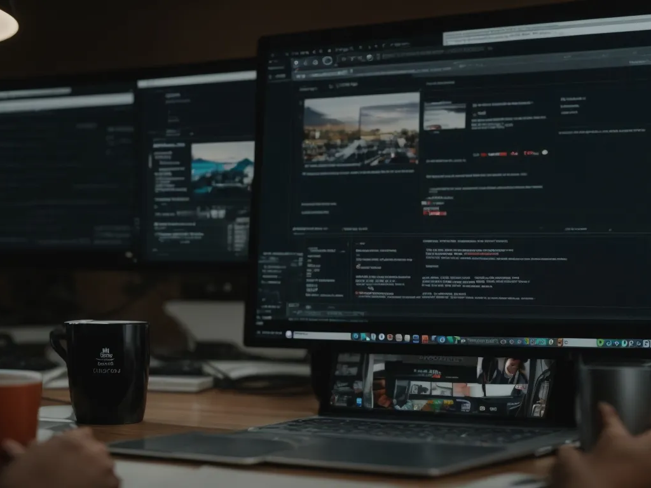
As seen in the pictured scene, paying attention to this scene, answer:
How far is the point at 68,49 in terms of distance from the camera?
2.31m

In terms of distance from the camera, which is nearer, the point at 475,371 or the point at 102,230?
the point at 475,371

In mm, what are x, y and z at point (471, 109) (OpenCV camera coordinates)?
(140, -130, 1005)

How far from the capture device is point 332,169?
1057 millimetres

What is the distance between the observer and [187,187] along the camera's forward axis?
1.48 meters

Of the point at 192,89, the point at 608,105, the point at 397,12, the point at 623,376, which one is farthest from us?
the point at 397,12

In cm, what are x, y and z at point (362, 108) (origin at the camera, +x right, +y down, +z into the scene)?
(4, -14, 105)

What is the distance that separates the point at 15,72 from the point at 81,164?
89 cm

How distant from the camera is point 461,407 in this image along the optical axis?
101 cm

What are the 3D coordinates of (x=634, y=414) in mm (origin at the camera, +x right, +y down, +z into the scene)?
(232, 129, 792)

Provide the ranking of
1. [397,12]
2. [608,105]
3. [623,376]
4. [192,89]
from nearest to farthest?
[623,376], [608,105], [192,89], [397,12]

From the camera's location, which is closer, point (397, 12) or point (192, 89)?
point (192, 89)

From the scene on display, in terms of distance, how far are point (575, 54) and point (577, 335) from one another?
0.26 m

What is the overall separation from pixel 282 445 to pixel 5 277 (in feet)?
5.17

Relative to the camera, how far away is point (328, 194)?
3.47 ft

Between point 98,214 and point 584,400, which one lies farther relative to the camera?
point 98,214

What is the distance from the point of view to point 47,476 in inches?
24.9

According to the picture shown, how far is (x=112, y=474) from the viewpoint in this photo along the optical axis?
0.65 meters

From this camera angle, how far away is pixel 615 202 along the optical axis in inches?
37.7

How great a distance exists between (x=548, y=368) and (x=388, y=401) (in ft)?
0.52

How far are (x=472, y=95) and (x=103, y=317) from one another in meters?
1.19

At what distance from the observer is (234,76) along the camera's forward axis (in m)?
1.47

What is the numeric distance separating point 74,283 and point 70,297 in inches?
1.4
